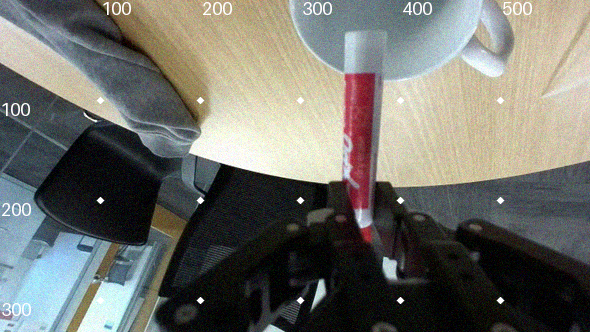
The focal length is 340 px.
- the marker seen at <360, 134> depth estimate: 147 mm
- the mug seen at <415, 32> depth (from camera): 208 mm
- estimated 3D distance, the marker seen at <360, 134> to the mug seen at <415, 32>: 102 mm
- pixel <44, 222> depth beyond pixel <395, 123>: 3870 mm
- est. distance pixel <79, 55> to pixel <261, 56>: 185 mm
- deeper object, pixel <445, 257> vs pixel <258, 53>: pixel <258, 53>
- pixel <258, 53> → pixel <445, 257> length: 296 mm
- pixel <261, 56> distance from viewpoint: 347 mm
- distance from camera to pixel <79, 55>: 346 mm
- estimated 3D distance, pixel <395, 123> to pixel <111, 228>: 1295 mm
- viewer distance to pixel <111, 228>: 1327 mm
